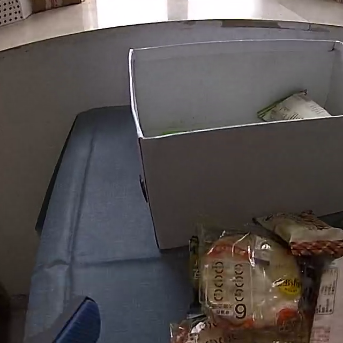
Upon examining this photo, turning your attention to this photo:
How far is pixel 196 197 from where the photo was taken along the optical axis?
260 mm

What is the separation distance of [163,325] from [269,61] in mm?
342

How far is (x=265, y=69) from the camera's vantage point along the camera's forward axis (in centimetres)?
41.1

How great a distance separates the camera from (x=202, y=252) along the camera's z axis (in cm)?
23.4

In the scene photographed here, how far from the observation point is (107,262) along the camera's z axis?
11.38 inches

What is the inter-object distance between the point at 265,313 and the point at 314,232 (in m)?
0.076

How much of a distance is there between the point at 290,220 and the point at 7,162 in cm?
52.3

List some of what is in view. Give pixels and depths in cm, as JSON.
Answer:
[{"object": "bun packs", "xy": [252, 288], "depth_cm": 20.9}]

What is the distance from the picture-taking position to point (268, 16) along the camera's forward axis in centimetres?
46.7

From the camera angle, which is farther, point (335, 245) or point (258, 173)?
point (258, 173)

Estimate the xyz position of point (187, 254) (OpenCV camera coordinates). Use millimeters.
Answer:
(13, 74, 288)

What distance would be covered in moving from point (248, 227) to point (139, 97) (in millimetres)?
221

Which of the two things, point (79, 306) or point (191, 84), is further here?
point (191, 84)

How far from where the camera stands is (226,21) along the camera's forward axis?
45.0cm

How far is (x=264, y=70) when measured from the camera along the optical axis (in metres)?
0.412

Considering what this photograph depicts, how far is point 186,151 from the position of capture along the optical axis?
231mm

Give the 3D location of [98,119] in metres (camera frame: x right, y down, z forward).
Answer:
(-0.114, -0.080, 0.496)

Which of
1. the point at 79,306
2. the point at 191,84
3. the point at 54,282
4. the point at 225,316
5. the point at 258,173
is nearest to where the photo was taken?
the point at 79,306
